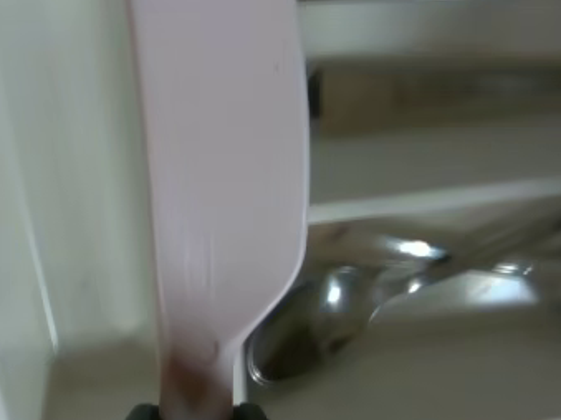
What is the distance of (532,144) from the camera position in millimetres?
211

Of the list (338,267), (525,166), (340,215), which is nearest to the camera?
(340,215)

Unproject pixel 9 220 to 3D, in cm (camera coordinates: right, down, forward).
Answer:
(-10.3, 0.4, 19.2)

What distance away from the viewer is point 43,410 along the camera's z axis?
208 millimetres

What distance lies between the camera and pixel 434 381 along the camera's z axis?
240mm

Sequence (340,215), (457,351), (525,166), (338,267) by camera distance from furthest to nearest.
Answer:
(457,351) → (338,267) → (525,166) → (340,215)

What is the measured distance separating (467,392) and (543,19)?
150 mm

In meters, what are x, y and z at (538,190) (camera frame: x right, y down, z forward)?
(0.086, -0.006, 0.195)

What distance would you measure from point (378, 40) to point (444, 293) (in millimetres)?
112

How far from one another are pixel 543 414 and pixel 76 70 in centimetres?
22.6

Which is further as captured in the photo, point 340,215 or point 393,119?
point 393,119

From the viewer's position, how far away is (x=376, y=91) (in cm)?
20.9

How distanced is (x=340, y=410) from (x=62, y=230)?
5.25 inches

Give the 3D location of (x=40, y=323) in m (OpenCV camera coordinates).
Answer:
(-0.099, 0.047, 0.208)

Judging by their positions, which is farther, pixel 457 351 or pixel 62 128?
pixel 457 351

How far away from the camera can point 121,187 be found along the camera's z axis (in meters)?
0.197

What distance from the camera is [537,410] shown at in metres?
0.231

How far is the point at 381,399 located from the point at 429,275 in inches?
2.23

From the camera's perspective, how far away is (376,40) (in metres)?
0.204

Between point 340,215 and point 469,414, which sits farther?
point 469,414

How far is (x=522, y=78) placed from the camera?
0.721 feet

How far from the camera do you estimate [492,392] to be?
23.7 centimetres

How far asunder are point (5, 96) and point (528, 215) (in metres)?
0.213
